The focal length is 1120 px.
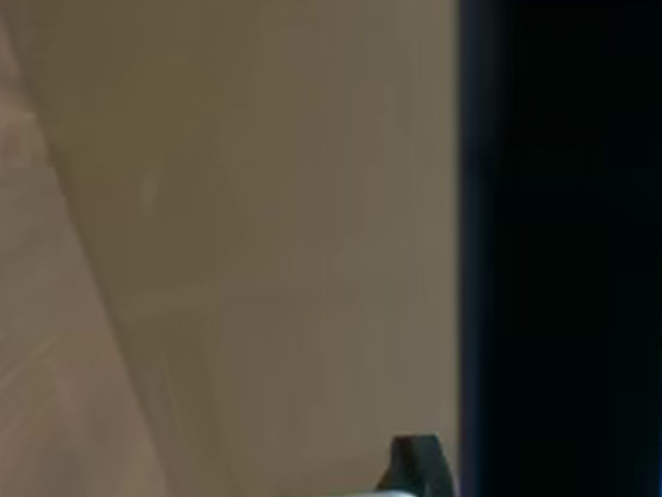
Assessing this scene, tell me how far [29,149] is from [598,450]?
90.6 centimetres

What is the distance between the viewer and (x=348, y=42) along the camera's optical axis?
3.030 feet

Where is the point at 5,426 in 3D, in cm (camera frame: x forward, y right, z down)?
(73.7, -20.2, 11.3)

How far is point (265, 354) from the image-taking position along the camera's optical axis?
988mm

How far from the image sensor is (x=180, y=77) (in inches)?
37.15

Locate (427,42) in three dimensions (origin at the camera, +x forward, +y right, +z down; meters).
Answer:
(0.917, 0.081, -0.168)

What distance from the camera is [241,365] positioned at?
991 mm

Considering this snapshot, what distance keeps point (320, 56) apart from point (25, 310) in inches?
12.07

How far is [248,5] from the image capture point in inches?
36.46

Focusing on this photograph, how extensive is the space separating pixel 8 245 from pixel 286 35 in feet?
0.905

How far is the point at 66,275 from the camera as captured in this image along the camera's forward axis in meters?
0.914

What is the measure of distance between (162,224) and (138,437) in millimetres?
180

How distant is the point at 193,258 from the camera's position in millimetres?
975

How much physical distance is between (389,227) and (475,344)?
2.965 ft

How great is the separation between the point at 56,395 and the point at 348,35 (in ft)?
1.183

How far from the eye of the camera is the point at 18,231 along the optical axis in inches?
33.39

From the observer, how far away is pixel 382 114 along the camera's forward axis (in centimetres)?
93.4

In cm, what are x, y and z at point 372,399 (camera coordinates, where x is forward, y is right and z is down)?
(99.1, 3.9, 13.4)
